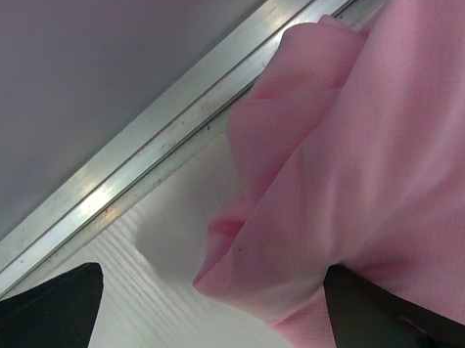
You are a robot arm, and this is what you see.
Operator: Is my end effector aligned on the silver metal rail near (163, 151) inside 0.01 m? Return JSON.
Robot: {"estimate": false}
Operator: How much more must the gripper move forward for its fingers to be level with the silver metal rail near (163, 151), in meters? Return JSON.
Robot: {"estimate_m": 0.049}
